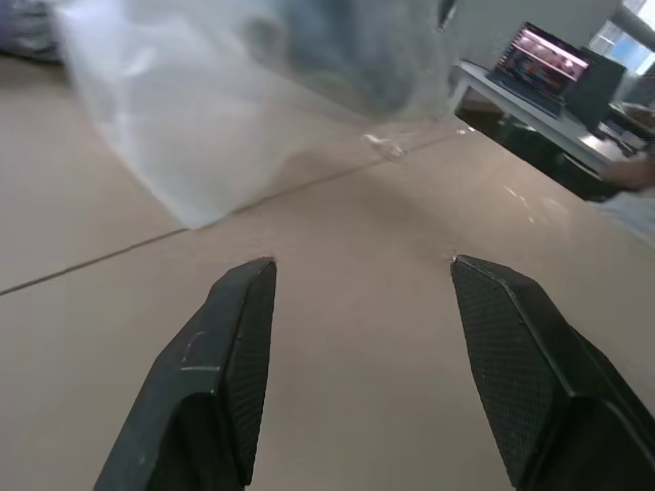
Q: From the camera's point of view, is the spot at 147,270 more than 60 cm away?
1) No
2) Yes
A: 1
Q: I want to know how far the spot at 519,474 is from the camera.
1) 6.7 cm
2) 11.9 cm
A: 1
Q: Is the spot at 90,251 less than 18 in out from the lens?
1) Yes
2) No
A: 1
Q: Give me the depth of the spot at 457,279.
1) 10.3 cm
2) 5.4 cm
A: 1
